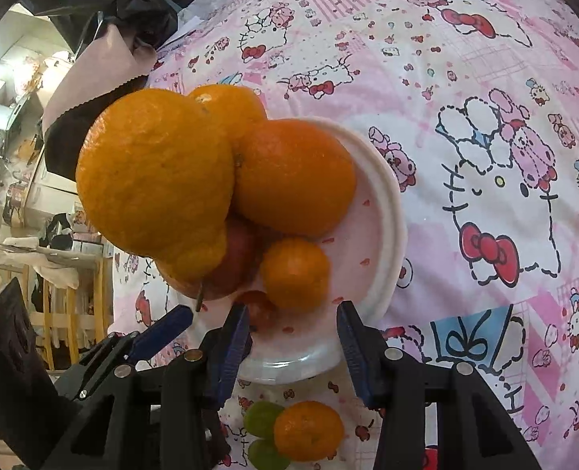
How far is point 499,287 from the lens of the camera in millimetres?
100

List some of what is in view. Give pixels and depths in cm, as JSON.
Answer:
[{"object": "round orange", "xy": [293, 179], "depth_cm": 11.6}, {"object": "small mandarin", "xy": [295, 274], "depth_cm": 12.8}]

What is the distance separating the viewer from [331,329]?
141 mm

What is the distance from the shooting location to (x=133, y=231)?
0.085 metres

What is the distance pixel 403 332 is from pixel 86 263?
1658 millimetres

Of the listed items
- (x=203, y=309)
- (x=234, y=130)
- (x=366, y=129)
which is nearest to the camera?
(x=234, y=130)

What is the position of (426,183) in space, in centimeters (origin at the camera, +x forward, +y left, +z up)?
(14.0, -8.9, 3.4)

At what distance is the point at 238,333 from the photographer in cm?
9.5

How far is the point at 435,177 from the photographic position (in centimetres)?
13.8

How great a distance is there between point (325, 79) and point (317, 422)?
26.7 centimetres

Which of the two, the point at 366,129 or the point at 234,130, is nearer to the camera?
the point at 234,130

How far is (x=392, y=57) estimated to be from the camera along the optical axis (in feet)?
0.537

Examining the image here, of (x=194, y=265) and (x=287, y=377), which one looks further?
(x=287, y=377)

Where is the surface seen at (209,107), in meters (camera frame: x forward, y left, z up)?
(0.135, 0.050, 0.081)

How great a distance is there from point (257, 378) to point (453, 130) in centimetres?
21.6

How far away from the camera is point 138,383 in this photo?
0.202 feet

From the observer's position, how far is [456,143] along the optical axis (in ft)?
0.434

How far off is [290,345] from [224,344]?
0.266ft
